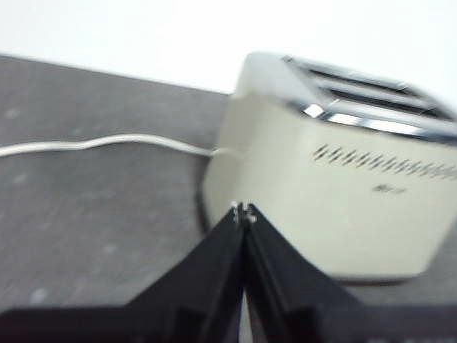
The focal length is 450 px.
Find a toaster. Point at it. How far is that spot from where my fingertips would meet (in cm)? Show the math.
Where the fingertips would meet: pixel (243, 219), depth ~ 13.3 cm
Toaster: pixel (359, 164), depth ~ 37.3 cm
Ahead = object depth - fingertip depth = 37.3 - 13.3 = 24.0 cm
Right of the fingertips ~ 9.5 cm
Down from the fingertips ~ 0.4 cm
Straight-line distance = sqrt(ahead**2 + right**2 + down**2) = sqrt(24.0**2 + 9.5**2 + 0.4**2) = 25.8 cm
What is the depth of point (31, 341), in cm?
5.3
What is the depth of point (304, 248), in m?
0.406
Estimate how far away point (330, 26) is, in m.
0.861
